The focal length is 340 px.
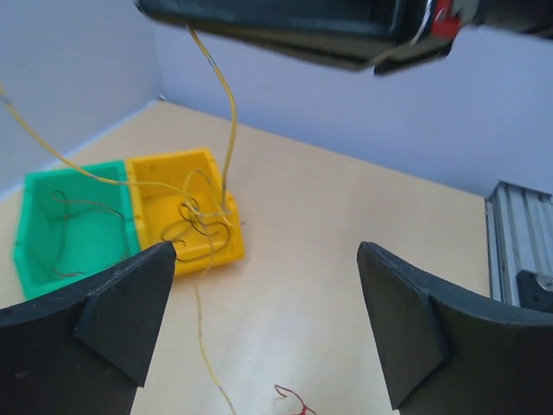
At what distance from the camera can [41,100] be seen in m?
0.528

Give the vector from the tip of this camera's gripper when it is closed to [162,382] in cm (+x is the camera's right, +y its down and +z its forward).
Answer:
(-11.2, 15.7, 19.2)

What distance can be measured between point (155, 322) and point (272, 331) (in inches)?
11.19

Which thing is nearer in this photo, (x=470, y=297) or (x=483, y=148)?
(x=470, y=297)

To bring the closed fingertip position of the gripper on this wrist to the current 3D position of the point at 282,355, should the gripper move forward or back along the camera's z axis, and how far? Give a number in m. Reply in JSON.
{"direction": "forward", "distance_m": 0.224}

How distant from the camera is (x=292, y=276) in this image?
45.0 cm

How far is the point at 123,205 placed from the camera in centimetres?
41.0

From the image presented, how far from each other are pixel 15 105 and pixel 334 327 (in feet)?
1.808

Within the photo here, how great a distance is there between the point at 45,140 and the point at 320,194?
1.533 ft

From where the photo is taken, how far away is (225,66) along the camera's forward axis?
2.242 ft

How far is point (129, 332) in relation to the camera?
0.106m

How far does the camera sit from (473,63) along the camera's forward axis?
0.515m

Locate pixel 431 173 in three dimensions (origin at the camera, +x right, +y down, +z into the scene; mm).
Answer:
(294, -75, 648)

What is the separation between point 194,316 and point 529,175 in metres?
0.598

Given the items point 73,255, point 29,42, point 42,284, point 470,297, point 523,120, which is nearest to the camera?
point 470,297

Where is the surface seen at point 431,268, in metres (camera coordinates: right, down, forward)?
(0.219, 0.080, 0.482)

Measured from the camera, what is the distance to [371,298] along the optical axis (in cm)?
13.3

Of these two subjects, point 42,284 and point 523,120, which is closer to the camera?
point 42,284

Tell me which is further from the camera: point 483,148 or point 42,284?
point 483,148

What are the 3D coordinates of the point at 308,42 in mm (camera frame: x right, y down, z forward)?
(10, -56, 111)

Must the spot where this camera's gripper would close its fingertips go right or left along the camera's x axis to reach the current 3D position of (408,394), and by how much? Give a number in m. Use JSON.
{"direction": "right", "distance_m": 0.043}

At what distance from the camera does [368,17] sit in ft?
0.354

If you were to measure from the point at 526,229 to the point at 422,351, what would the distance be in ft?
1.957

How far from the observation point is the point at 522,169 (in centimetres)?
58.3

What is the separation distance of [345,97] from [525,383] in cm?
62.5

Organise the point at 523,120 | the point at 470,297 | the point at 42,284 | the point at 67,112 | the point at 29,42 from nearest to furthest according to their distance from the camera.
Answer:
the point at 470,297
the point at 42,284
the point at 29,42
the point at 523,120
the point at 67,112

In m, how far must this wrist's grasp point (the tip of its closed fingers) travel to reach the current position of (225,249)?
0.285
